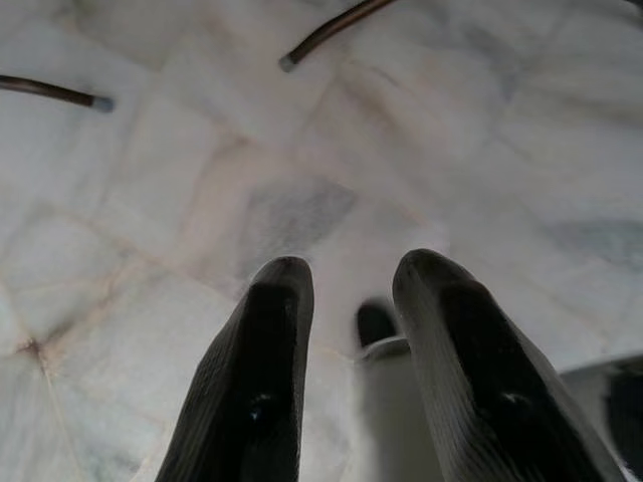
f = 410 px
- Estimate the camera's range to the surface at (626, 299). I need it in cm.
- 63.7 cm
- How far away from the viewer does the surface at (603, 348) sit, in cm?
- 62.6 cm
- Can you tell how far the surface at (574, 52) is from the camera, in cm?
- 82.9 cm
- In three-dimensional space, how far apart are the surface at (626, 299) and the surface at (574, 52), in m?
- 0.516 m
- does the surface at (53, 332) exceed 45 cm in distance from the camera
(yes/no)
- yes
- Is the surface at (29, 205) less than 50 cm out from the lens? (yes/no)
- no
